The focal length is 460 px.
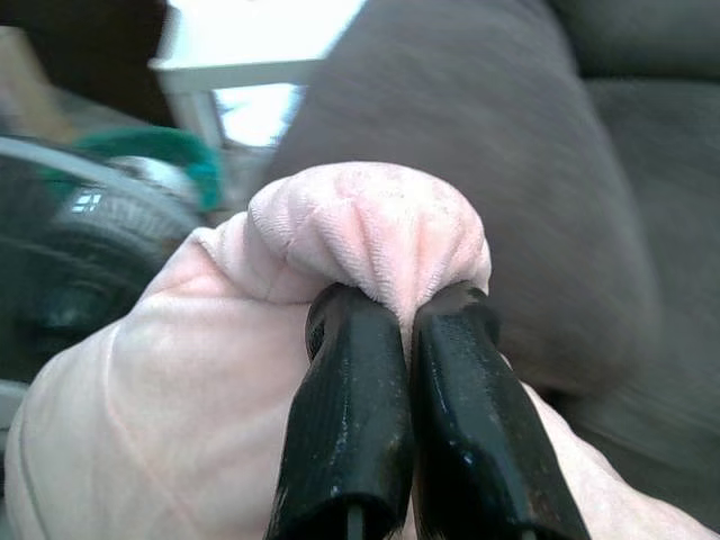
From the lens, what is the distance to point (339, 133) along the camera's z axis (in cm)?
30.1

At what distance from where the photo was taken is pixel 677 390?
33.3cm

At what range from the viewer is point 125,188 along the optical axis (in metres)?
0.28

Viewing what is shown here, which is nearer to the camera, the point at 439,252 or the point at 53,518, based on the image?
the point at 439,252

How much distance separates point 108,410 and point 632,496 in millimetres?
171

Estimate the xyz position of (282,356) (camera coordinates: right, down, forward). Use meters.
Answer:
(-0.022, 0.024, 0.120)

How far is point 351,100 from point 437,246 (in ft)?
0.87

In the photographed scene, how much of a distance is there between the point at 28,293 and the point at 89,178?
0.420ft

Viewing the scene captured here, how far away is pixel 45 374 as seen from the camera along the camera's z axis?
0.16 meters

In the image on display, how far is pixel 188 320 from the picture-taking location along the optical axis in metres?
0.13

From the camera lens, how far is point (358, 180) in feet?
0.30

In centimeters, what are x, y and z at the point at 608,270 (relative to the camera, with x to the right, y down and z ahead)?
(12.9, 0.3, 24.3)

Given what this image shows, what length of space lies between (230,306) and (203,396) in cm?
2.6

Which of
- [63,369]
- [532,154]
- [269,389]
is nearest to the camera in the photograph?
[269,389]

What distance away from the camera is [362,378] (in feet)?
0.21

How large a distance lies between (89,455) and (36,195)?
218 mm

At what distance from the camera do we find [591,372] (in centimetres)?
25.3

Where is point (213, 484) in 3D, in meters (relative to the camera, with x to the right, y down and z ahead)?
(-0.041, 0.059, 0.120)

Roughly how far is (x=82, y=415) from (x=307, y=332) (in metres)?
0.09

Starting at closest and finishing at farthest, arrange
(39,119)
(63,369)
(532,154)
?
1. (63,369)
2. (532,154)
3. (39,119)

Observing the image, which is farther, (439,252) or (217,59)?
(217,59)

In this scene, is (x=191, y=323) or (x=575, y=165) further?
(x=575, y=165)

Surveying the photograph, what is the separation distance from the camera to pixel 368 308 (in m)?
0.07
